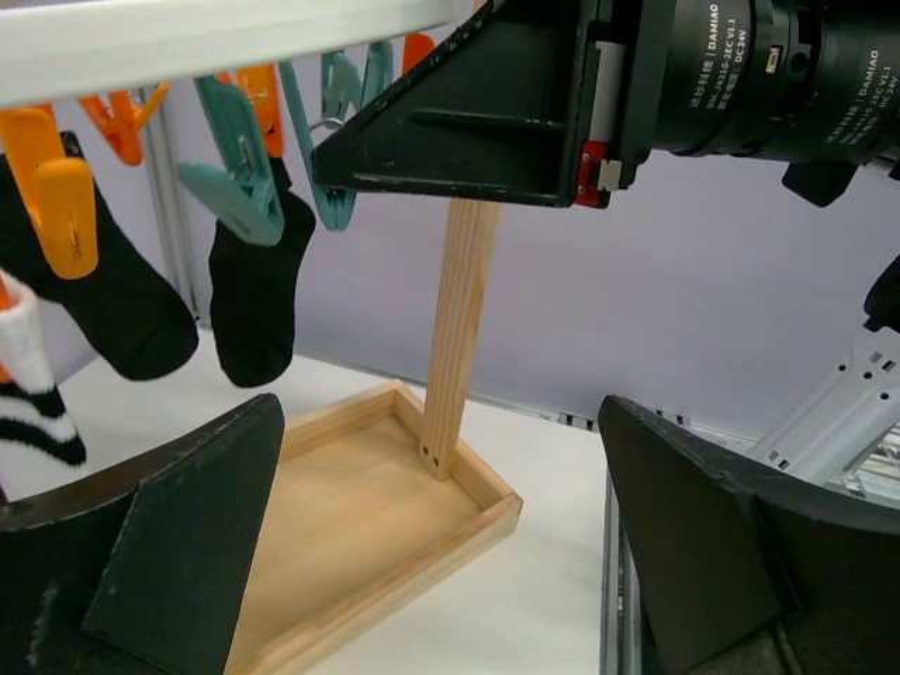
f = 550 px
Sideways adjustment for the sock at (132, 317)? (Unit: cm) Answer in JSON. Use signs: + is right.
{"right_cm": -27.5}
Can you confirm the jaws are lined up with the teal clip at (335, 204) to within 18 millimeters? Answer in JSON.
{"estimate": false}
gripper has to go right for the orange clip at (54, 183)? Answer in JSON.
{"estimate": false}
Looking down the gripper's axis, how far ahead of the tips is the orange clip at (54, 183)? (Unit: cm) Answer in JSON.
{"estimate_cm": 8.5}
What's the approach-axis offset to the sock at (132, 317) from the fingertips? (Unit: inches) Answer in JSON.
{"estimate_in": 9.3}
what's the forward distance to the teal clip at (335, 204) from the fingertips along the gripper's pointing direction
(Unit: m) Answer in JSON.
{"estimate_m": 0.080}
